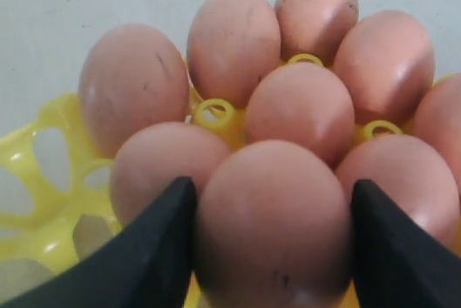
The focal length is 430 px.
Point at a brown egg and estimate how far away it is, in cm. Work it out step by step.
Position in the image: (272, 243)
Edges: (195, 231), (350, 231)
Apparent span = 350 − 195 = 155 px
Actual span ≈ 3.6 cm
Depth = focal length × actual span / apparent span = 430 × 3.6 / 155 = 10.0 cm
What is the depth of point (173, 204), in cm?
9.8
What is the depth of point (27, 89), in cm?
24.9
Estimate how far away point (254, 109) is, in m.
0.16
